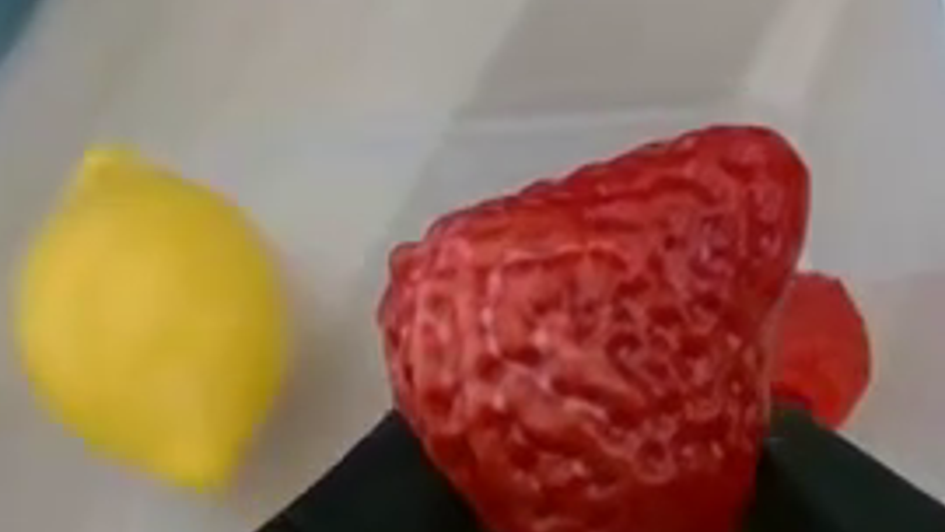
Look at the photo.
### In the picture, would the red toy strawberry located at (603, 341) be moved right or left to get to the yellow lemon located at (159, 313)?
left

### Is the yellow lemon located at (159, 313) slimmer than 110 millimeters? Return a boolean.
true

### Would getting the yellow lemon located at (159, 313) to the red toy strawberry located at (603, 341) involve moving it closer to the camera or farther from the camera?
closer

